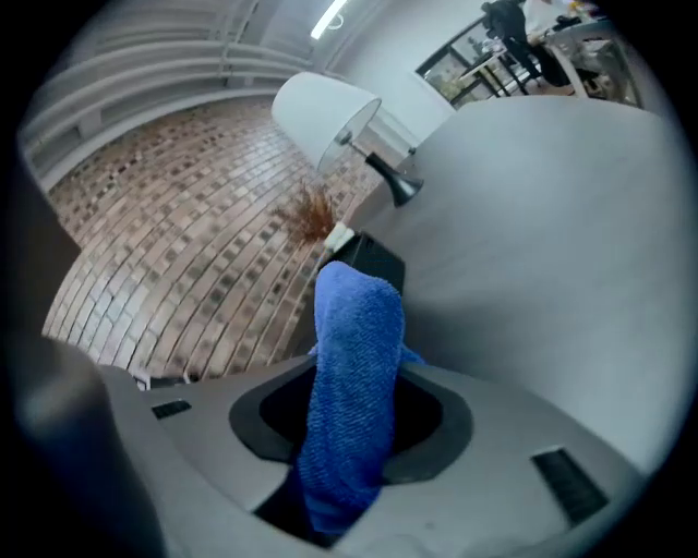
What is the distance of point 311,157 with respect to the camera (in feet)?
0.975

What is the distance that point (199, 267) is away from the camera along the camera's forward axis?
0.480m

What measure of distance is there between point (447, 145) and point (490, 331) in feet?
1.579

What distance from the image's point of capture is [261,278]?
609 mm

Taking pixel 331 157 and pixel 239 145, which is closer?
pixel 331 157

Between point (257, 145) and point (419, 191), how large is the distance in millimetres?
1144

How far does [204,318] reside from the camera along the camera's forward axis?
443 mm

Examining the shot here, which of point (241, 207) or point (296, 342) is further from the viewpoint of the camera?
point (241, 207)

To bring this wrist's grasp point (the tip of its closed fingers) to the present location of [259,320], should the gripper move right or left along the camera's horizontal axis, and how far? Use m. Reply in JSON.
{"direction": "left", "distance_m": 0.327}

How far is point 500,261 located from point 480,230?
1.93 inches

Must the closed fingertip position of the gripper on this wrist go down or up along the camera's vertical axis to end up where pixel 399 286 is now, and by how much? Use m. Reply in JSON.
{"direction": "up", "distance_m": 0.041}

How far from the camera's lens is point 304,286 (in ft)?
2.314

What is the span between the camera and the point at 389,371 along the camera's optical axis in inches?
3.21

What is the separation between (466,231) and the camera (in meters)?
0.159

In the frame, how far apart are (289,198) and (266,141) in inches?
23.35

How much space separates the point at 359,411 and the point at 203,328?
0.621m

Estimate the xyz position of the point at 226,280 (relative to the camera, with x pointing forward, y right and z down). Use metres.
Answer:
(0.528, -0.459, 0.013)

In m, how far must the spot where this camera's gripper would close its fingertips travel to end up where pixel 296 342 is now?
0.398

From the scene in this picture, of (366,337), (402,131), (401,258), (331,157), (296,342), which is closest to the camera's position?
(366,337)

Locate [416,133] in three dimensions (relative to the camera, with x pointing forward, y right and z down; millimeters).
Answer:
(2211, 1154, -2506)

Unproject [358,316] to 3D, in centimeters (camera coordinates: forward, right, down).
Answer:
(9.1, 0.5, 2.2)

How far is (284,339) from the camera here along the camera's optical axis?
0.578 m

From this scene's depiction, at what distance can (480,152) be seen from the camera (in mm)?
196

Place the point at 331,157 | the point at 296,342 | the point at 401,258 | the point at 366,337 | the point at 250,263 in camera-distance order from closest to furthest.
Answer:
the point at 366,337, the point at 401,258, the point at 331,157, the point at 296,342, the point at 250,263

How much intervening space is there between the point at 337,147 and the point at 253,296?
559mm

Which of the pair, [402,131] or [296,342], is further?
[402,131]

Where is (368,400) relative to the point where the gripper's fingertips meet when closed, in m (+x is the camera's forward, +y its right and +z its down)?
(-0.033, 0.016, 0.011)
